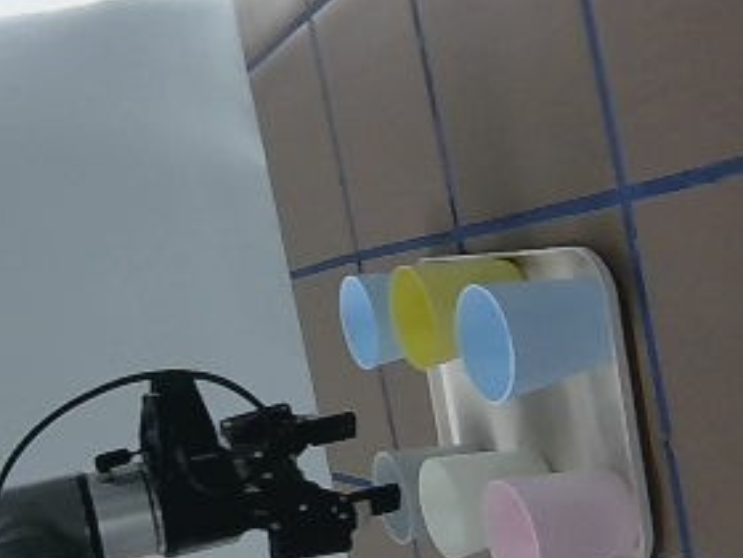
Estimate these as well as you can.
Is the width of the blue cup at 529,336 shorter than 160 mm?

yes

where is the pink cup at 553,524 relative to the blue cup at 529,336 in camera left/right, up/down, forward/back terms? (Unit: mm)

right 19, then down 118, then forward 24

